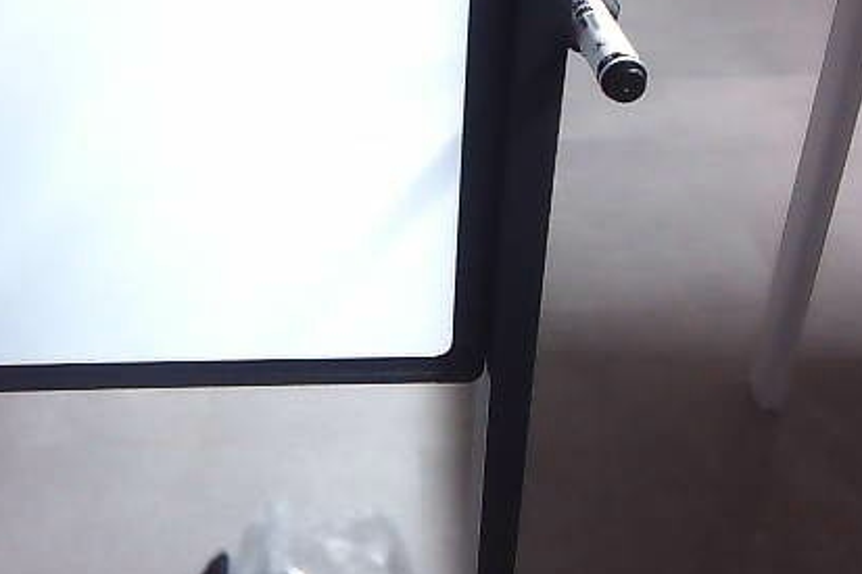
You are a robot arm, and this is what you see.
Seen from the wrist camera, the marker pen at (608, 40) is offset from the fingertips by 0.101 m right.
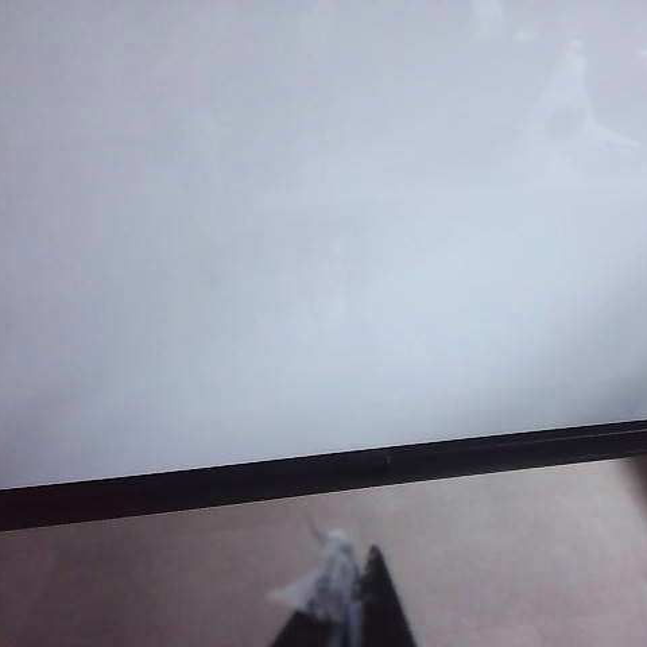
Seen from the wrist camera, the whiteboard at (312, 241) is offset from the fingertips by 0.059 m left.
